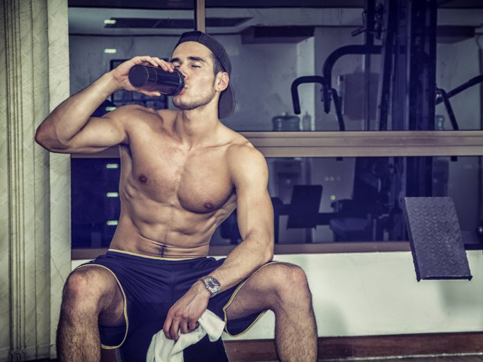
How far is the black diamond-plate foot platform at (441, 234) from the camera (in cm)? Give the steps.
Endpoints: (428, 197), (445, 279)
Physical size: about 30.3 cm
Size in the image = sqrt((445 - 428)^2 + (279 - 197)^2) = 84 px
Focal length: about 630 px
Distance = focal length * physical size / size in the image = 630 * 30.3 / 84 = 227.2 cm
